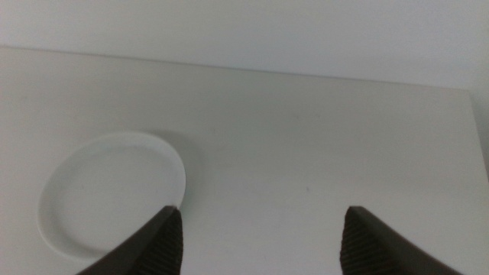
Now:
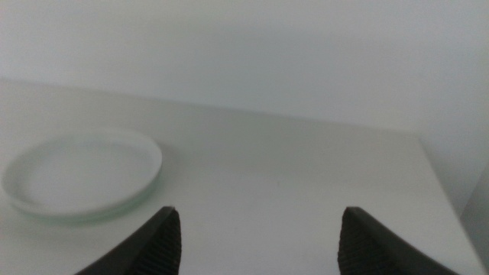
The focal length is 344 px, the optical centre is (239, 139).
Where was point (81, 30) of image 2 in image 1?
out of view
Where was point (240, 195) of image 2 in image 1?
[268, 207]
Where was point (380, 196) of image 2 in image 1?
[416, 196]
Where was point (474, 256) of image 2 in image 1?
out of view
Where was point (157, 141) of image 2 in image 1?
[177, 134]
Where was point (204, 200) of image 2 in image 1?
[233, 218]
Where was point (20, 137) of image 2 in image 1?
[40, 144]
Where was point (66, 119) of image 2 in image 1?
[79, 110]
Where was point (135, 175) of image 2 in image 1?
[161, 191]
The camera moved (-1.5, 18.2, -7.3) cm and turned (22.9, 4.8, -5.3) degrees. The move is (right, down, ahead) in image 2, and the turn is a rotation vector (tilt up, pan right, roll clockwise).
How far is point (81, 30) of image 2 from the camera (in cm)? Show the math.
In image 1: out of view, so can't triangulate
Estimated depth ≈ 66.0 cm
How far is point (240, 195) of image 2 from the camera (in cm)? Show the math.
In image 1: (268, 207)
Lens distortion: small
Without the rotation = (268, 207) rotated by (-22.9, -4.8, 5.3) degrees = (227, 373)
Shift in y = 373 - 195 = 178 px
Pixels from centre = 373 - 139 = 234 px
Depth = (focal length × move down - pixels from centre × move ahead) / shift = (344 × 18.2 - 234 × (-7.3)) / 178 = (6260.8 - (-1708.2)) / 178 = 7969 / 178 = 44.8 cm
